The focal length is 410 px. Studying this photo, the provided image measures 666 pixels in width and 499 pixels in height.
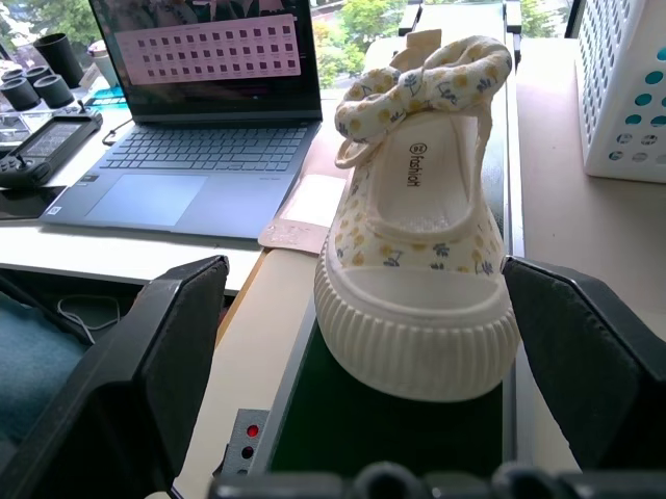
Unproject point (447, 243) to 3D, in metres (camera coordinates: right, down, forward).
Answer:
(0.045, -0.003, 0.161)

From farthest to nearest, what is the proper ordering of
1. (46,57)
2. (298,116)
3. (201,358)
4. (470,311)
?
(46,57)
(298,116)
(470,311)
(201,358)

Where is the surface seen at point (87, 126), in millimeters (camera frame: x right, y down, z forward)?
(-367, -188, 609)

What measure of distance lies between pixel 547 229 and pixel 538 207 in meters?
0.023

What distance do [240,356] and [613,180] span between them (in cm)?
29.9

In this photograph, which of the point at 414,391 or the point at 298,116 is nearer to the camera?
the point at 414,391

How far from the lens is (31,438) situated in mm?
54

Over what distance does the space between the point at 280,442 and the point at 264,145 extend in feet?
1.316

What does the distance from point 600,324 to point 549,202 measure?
259mm

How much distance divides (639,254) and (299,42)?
1.316ft

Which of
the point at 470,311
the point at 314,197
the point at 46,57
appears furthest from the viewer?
the point at 46,57

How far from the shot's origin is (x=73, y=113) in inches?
24.30

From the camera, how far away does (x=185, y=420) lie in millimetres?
73

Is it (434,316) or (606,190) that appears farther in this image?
(606,190)

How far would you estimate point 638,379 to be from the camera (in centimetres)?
6.0

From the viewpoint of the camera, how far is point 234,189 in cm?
44.9

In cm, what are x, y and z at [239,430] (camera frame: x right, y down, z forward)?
(-4.3, 8.3, 18.9)

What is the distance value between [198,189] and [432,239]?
0.364 metres

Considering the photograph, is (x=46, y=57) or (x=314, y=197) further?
(x=46, y=57)

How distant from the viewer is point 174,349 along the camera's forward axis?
0.069m

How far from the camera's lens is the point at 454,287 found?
152 mm

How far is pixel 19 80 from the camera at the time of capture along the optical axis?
2.421 ft

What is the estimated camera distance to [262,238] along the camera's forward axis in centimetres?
33.8
